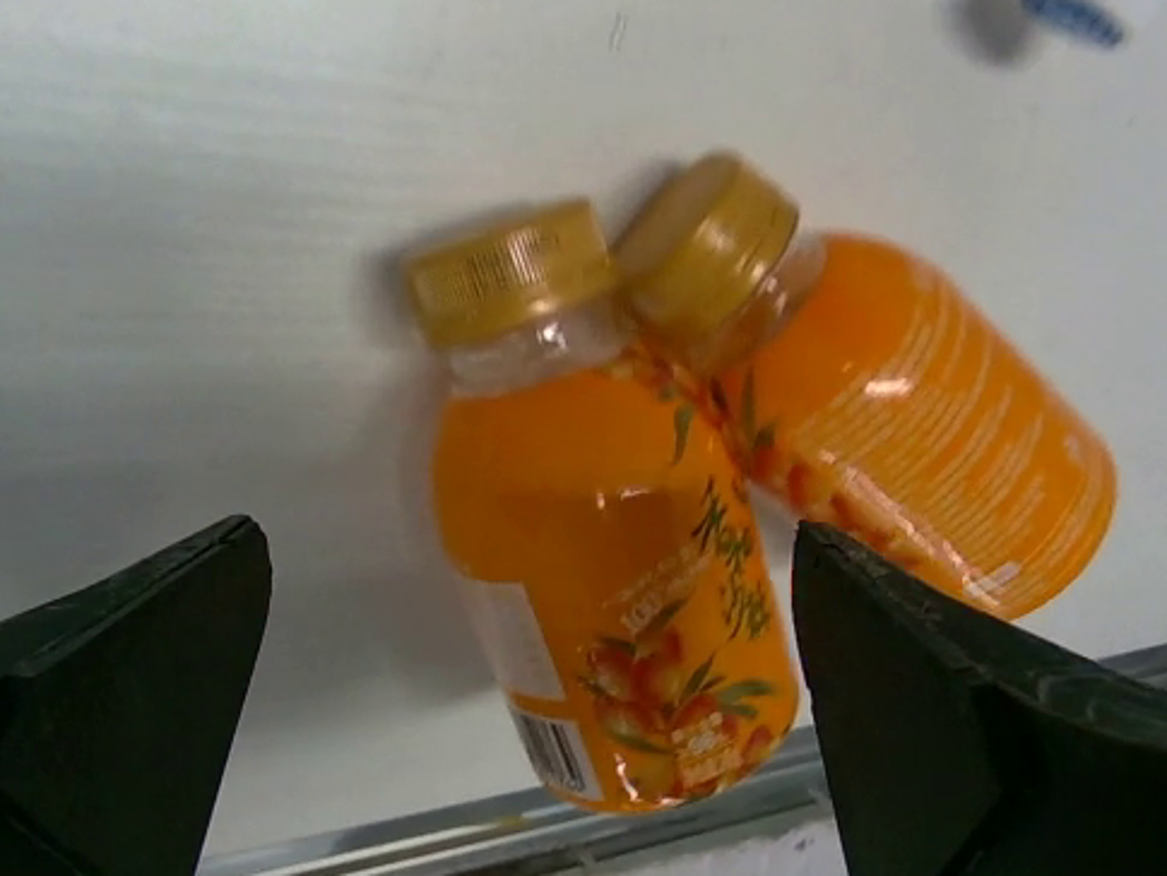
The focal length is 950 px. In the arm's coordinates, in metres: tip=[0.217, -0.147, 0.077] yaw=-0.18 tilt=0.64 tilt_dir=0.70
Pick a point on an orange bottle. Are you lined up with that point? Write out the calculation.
Orange bottle: pixel (884, 407)
Where the gripper would land if lowered vertically: (451, 454)
Error right in the image ≈ 0.080 m
Error up in the image ≈ 0.005 m
Image right, in the arm's axes = (cos(yaw), sin(yaw)) = (cos(-0.18), sin(-0.18)) = (0.984, -0.179)
Image up, in the arm's axes = (-sin(yaw), cos(yaw)) = (0.179, 0.984)
Move = error right · image right + error up · image up = 0.080 · (0.984, -0.179) + 0.005 · (0.179, 0.984) = (0.080, -0.009) m
Target = tip + move = (0.217, -0.147) + (0.080, -0.009) = (0.297, -0.156) m
Distance to move = √(0.080² + (-0.009)²) = 0.081 m
Lined up (within 0.02 m)? 0.081 ≥ 0.02, so no
